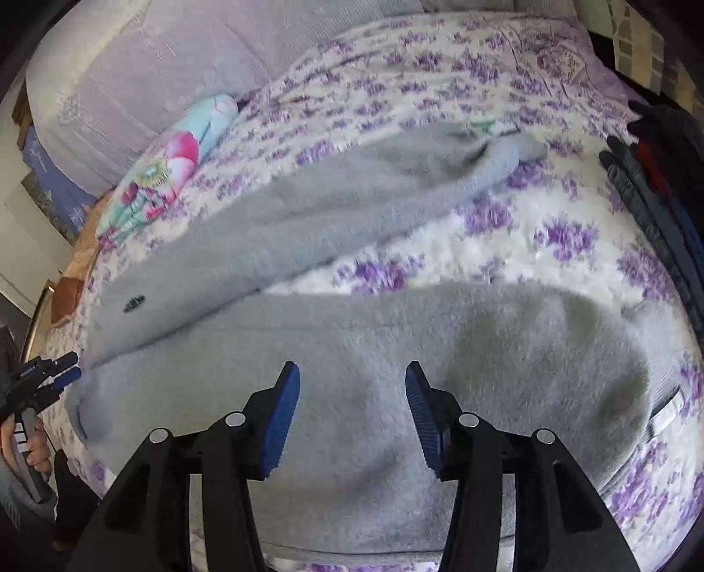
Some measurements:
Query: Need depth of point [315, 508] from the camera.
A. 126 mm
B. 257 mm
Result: A
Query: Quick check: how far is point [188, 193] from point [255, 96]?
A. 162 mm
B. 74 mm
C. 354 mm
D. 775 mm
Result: C
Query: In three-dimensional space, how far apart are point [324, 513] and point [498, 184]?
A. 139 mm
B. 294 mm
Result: B
